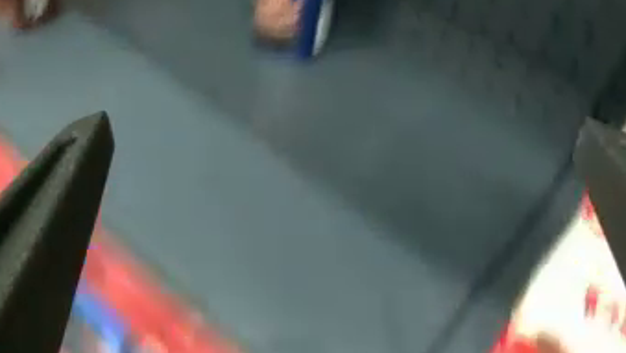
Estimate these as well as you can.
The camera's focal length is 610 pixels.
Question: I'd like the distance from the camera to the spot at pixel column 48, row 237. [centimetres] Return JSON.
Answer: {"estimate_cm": 9.1}

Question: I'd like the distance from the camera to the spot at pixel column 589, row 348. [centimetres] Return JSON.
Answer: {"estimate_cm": 28.3}

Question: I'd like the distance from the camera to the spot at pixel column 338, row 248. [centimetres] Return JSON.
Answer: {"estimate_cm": 39.3}

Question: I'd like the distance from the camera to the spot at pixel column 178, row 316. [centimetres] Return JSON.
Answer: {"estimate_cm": 35.7}

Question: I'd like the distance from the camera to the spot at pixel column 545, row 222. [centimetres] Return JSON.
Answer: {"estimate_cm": 41.9}

